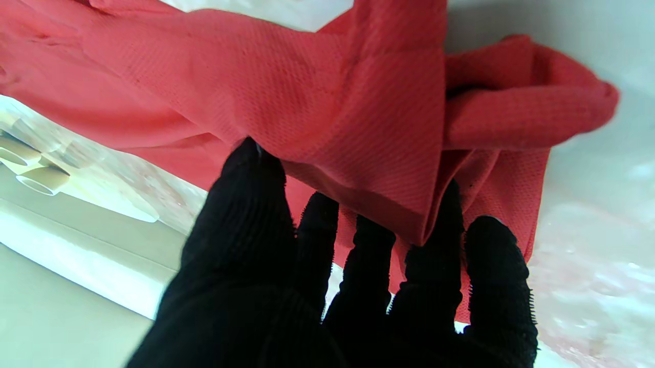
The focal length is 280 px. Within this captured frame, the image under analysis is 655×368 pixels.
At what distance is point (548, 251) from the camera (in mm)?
136

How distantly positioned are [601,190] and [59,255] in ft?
2.468

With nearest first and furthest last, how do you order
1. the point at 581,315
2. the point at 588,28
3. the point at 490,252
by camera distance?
the point at 588,28 < the point at 490,252 < the point at 581,315

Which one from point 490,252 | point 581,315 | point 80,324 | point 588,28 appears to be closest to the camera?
point 588,28

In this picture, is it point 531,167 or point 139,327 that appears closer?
point 531,167

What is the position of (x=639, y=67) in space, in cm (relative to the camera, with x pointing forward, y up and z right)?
(7.3, 3.3, 8.4)

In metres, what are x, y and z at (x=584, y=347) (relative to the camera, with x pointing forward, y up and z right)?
(0.180, -0.105, 0.166)

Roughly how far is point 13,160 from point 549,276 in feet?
3.192

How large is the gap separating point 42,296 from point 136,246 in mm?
159

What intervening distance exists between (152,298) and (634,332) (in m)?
0.584

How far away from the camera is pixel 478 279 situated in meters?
0.103

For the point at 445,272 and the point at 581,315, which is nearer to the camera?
the point at 445,272

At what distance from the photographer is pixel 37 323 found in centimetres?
44.7

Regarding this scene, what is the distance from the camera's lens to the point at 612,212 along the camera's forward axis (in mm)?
106

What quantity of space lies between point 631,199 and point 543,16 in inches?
2.99

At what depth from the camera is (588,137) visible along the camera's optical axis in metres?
0.092

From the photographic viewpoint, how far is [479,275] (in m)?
0.103

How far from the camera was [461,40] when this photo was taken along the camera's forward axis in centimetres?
8.9

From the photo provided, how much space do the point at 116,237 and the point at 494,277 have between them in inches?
25.98

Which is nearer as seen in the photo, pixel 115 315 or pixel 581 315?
pixel 581 315

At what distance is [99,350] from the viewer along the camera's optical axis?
0.430 metres

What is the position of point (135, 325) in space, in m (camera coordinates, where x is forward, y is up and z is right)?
(0.460, -0.228, -0.324)

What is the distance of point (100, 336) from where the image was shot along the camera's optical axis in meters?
0.445
